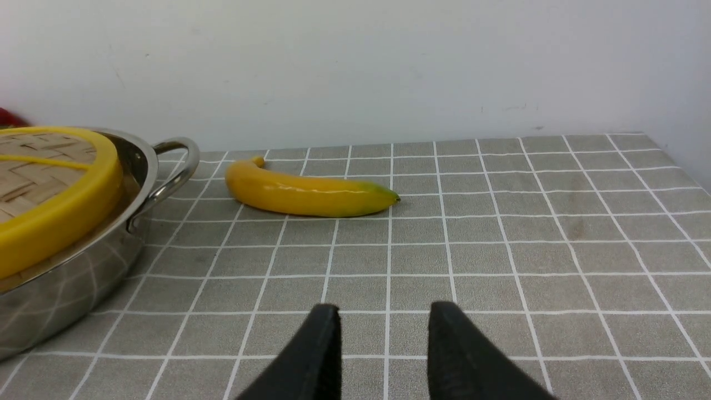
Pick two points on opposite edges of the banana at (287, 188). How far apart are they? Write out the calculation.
Real size ≈ 16.0 cm
Edge pixels: (225, 175), (381, 210)
Apparent size = √((381 - 225)² + (210 - 175)²) = 160 px
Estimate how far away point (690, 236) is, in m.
0.40
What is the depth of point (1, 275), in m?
0.29
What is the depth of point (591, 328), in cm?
32.7
